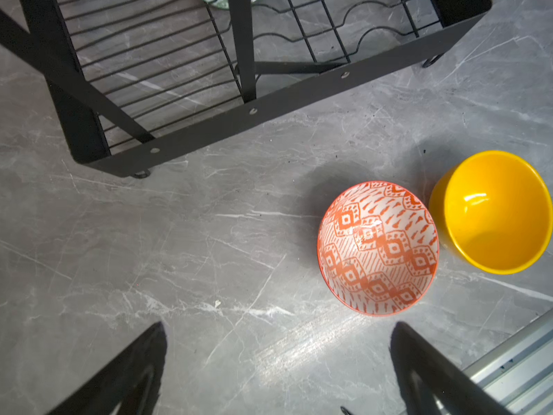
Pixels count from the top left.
In image coordinates, the yellow bowl at [489, 202] lies on the following side of the gripper: right.
To bring the orange bowl at [379, 252] to the horizontal middle of the image, push it to the left.
